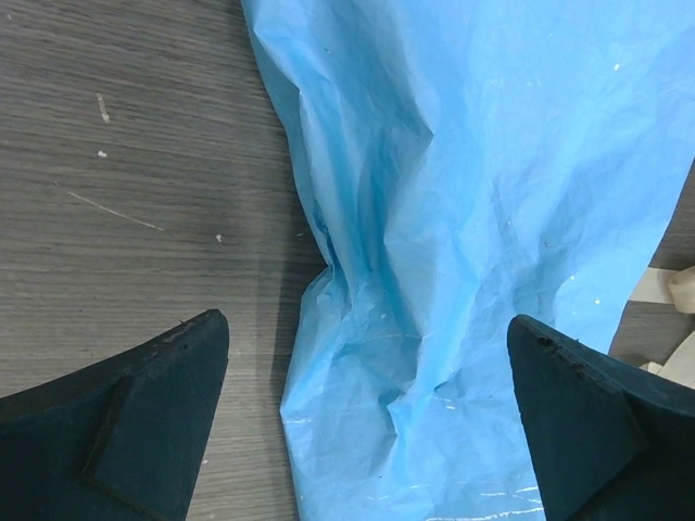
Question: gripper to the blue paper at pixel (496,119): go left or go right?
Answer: Right

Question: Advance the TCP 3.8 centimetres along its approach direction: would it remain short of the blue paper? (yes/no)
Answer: Yes

